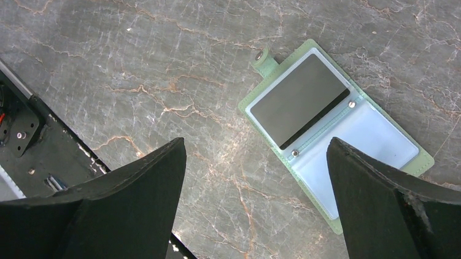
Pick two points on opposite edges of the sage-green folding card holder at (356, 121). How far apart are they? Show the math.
Real size ≈ 10.2 cm
Opposite edges: (280, 159), (365, 94)
Size in pixels = √((365 - 280)² + (159 - 94)²) = 107 px
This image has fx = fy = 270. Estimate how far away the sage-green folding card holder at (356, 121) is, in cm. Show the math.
Distance from the camera = focal length · real size / size in pixels = 270 · 10.2 / 107 = 25.7 cm
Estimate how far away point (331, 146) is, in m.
0.139
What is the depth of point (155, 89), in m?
0.324
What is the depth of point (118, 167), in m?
0.333
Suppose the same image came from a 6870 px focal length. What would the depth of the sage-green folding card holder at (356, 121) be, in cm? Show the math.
Distance from the camera = focal length · real size / size in pixels = 6870 · 10.2 / 107 = 654.9 cm
